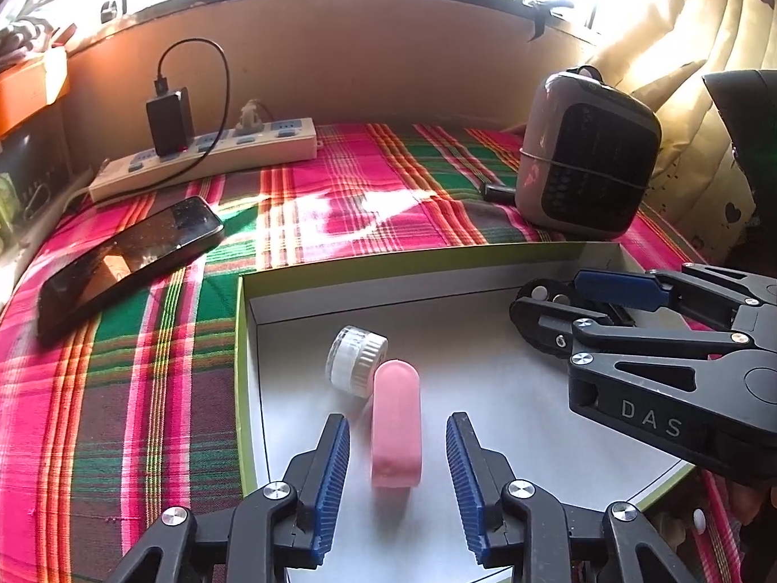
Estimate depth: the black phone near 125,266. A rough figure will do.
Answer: approx. 0.18 m
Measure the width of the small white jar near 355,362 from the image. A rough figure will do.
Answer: approx. 0.02 m
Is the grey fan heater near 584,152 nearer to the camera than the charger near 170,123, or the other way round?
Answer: the grey fan heater
